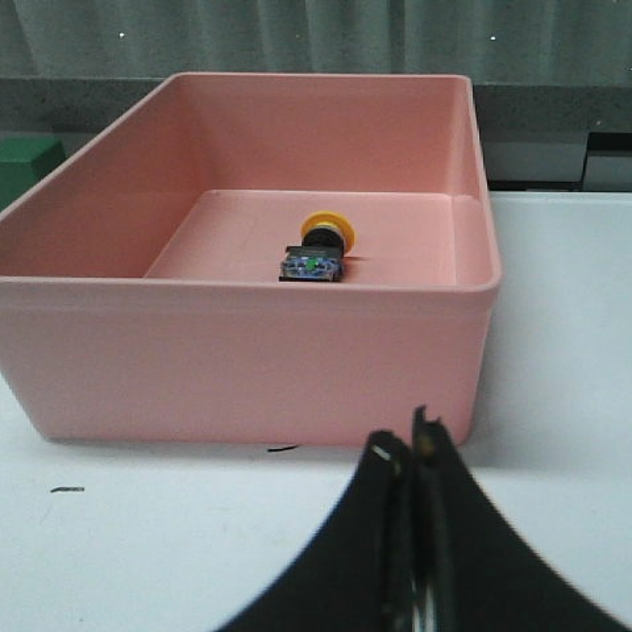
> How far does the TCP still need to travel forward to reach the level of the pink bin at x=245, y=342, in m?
roughly 0.158 m
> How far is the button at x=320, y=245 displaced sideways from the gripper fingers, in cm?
5.7 cm to the left
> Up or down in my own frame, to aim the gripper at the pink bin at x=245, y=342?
down
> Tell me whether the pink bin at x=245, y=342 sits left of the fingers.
yes
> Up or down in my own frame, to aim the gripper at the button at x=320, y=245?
down
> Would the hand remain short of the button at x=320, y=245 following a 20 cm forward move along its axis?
yes
